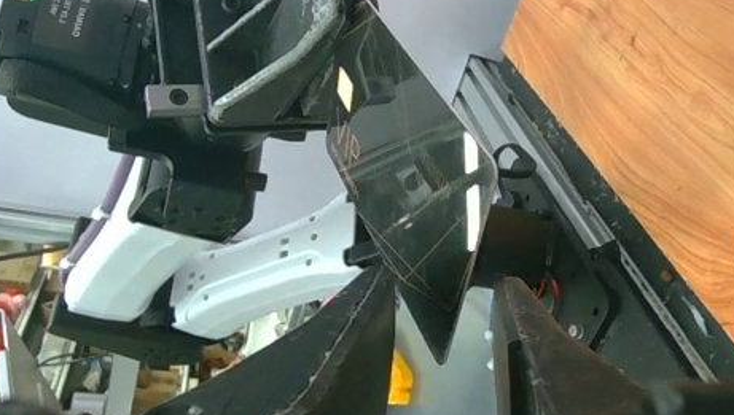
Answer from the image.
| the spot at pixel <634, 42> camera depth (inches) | 17.6 |
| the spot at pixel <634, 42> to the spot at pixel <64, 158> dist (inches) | 23.0 |
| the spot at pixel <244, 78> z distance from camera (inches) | 9.1 |
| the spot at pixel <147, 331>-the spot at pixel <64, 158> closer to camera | spot at pixel <147, 331> |
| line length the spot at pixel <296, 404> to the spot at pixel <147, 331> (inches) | 20.0 |
